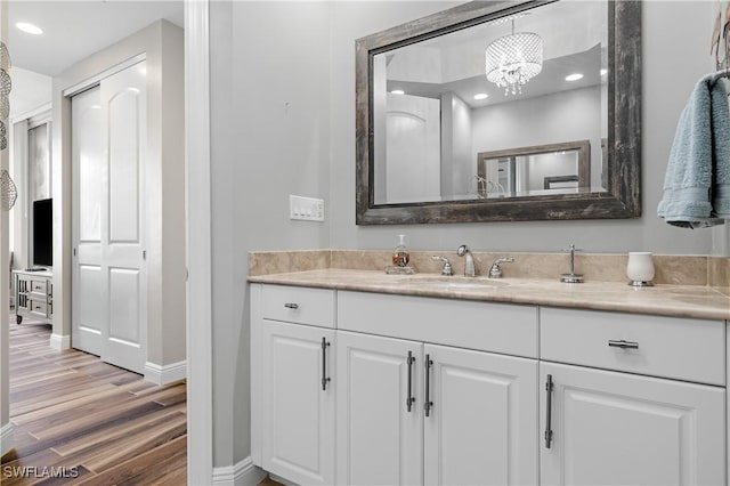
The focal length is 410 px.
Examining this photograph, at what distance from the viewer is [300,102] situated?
1.96 meters

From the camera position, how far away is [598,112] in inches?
59.7

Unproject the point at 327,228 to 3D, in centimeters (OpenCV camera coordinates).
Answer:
(-19, -7, 214)

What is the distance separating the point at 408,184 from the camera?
1.95 m

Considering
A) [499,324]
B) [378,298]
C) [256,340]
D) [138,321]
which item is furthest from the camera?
[138,321]

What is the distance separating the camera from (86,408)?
2.40 m

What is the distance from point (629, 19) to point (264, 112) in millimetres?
1416

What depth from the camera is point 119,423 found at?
7.26 feet

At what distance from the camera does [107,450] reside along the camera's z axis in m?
1.93

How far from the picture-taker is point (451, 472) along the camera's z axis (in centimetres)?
121

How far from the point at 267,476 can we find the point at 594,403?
51.3 inches

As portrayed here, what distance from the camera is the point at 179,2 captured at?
8.51ft

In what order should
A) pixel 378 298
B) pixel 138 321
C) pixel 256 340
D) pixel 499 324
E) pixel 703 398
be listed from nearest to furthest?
1. pixel 703 398
2. pixel 499 324
3. pixel 378 298
4. pixel 256 340
5. pixel 138 321

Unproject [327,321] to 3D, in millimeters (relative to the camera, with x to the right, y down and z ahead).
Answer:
(-131, 276, 1454)

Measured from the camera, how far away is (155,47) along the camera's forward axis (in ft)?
9.30

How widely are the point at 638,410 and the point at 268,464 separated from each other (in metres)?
1.28

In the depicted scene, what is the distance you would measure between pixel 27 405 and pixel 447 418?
260 centimetres

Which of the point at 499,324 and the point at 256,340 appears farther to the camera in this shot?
the point at 256,340

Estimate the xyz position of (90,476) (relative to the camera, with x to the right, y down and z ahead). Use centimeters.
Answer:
(-114, 97, 172)

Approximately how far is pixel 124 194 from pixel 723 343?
11.3ft

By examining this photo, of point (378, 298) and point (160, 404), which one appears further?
point (160, 404)

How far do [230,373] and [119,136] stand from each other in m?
2.42

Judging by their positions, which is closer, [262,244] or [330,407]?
[330,407]
